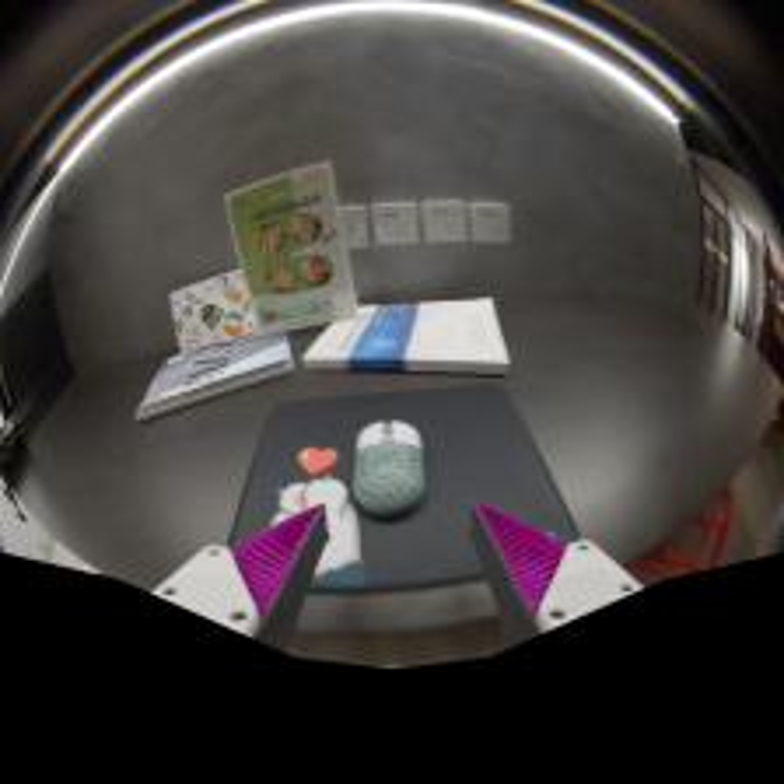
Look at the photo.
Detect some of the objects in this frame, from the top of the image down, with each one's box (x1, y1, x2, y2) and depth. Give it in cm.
- green menu sign: [224, 164, 357, 332], 47.6 cm
- white wall socket: [424, 200, 469, 242], 54.9 cm
- white wall socket: [371, 203, 420, 245], 54.9 cm
- white wall socket: [469, 203, 511, 245], 55.4 cm
- white wall socket: [340, 206, 371, 248], 54.0 cm
- white patterned card: [168, 270, 259, 354], 57.7 cm
- white and blue book: [304, 298, 511, 374], 46.6 cm
- white and blue book: [136, 332, 294, 420], 48.9 cm
- black mouse pad: [231, 385, 578, 592], 29.6 cm
- green computer mouse: [354, 420, 427, 518], 23.8 cm

